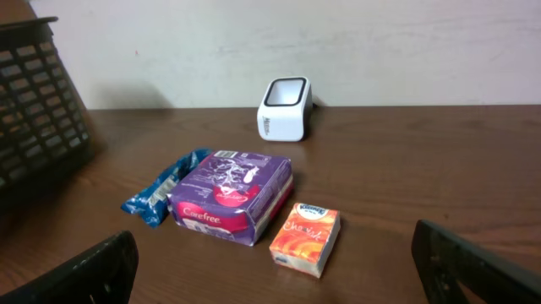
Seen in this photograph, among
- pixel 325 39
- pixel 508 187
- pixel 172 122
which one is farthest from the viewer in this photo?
pixel 172 122

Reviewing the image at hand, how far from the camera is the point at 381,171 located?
1.276 feet

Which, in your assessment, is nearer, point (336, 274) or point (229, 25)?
point (336, 274)

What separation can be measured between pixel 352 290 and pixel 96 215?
379 mm

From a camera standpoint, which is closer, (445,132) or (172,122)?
(445,132)

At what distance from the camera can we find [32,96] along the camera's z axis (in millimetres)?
475

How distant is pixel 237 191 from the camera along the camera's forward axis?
1.034ft

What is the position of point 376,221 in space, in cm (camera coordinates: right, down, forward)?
(12.5, 8.1, 31.4)

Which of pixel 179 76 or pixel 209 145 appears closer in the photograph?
pixel 209 145

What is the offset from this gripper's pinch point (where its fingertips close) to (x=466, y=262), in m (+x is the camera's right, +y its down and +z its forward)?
(0.051, -0.006, -0.025)

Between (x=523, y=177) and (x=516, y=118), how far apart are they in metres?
0.17

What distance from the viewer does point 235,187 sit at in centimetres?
32.4

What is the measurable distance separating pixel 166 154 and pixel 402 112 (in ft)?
1.55

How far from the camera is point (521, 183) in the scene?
325 millimetres

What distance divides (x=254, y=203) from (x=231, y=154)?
0.11m

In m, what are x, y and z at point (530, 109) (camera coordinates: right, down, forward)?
(0.444, -0.070, 0.460)

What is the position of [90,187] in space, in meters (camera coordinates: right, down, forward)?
(-0.319, 0.067, 0.490)

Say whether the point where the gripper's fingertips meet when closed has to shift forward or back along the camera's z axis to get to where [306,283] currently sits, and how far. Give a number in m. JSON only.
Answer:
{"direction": "forward", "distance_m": 0.169}

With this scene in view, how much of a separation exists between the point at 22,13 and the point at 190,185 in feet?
2.89

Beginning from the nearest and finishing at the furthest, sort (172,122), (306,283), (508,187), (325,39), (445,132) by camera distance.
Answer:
1. (306,283)
2. (508,187)
3. (445,132)
4. (325,39)
5. (172,122)

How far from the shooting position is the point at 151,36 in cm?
70.5

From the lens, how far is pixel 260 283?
27.3 centimetres

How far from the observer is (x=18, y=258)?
0.36 m

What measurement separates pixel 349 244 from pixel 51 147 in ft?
1.83

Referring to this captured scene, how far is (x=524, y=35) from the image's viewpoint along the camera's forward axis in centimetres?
43.2

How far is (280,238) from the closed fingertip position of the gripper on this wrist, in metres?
0.20

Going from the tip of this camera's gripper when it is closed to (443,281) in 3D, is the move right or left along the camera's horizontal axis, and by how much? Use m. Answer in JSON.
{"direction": "right", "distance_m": 0.053}
